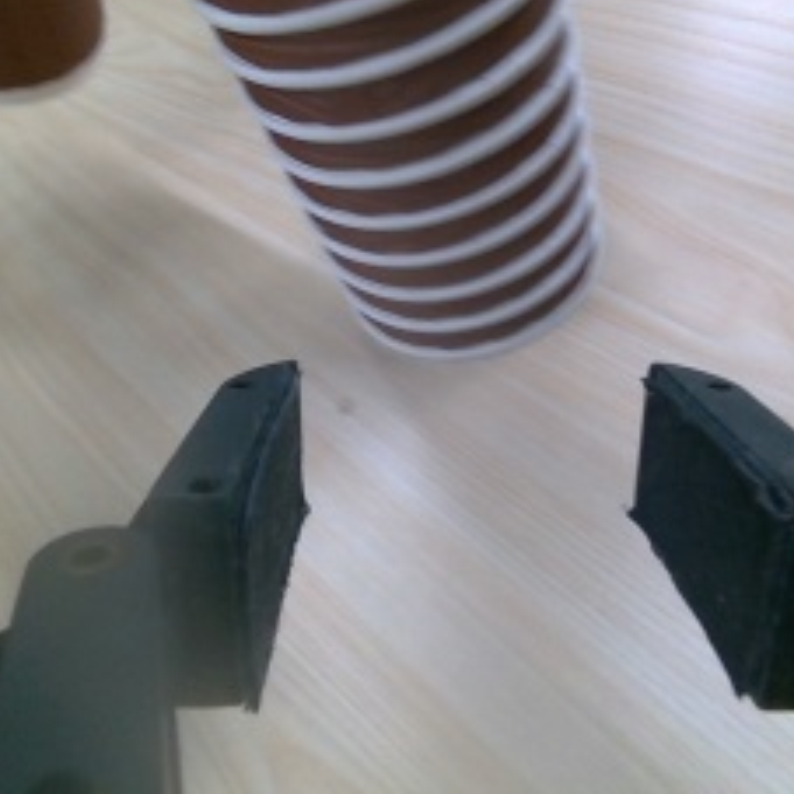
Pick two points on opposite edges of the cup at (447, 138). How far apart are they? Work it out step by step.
Actual size ≈ 8.0 cm
Endpoints: (282, 162), (583, 120)
Size in the image = √((583 - 282)² + (162 - 120)²) = 304 px
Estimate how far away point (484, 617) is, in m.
0.190
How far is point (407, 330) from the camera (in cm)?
23.3
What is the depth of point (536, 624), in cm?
18.5
